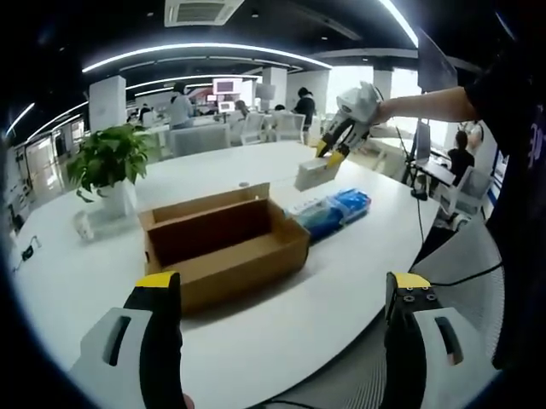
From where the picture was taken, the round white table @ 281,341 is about 216 mm away.
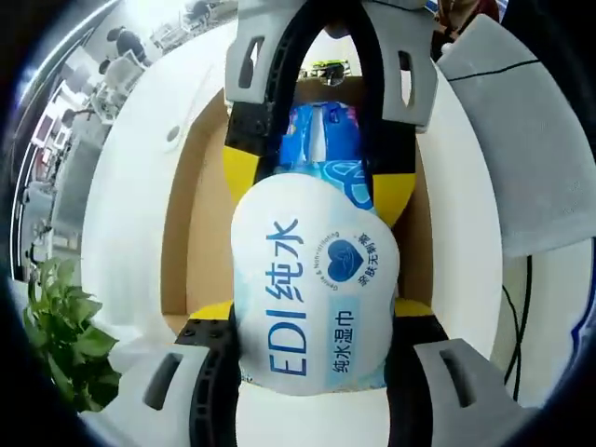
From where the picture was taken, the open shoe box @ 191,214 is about 255 mm away.
